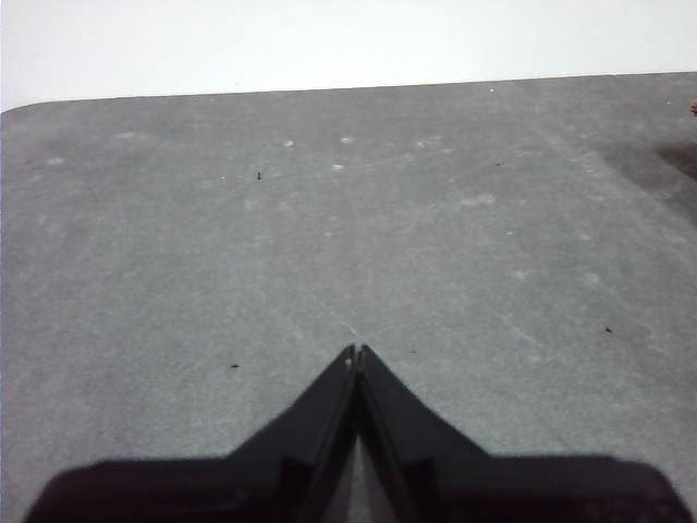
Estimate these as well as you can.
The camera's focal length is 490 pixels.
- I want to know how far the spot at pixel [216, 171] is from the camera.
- 48 centimetres
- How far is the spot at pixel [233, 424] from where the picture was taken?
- 24 centimetres
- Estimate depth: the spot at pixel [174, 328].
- 30 centimetres
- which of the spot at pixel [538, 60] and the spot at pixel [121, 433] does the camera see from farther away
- the spot at pixel [538, 60]
